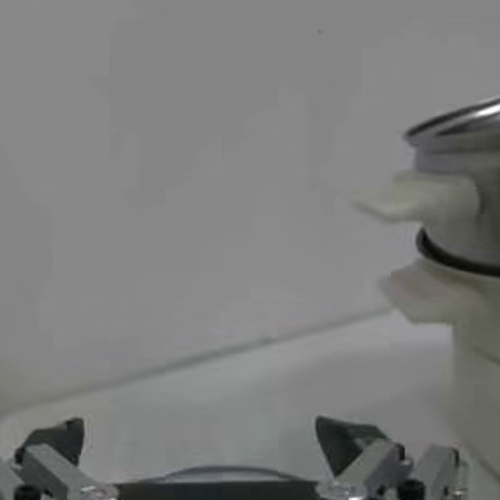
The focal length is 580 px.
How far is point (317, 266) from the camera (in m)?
0.67
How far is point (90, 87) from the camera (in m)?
0.62
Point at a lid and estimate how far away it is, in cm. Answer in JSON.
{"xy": [479, 138], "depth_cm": 27.3}
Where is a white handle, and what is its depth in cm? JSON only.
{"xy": [425, 198], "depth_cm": 29.7}
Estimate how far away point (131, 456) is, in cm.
51.8
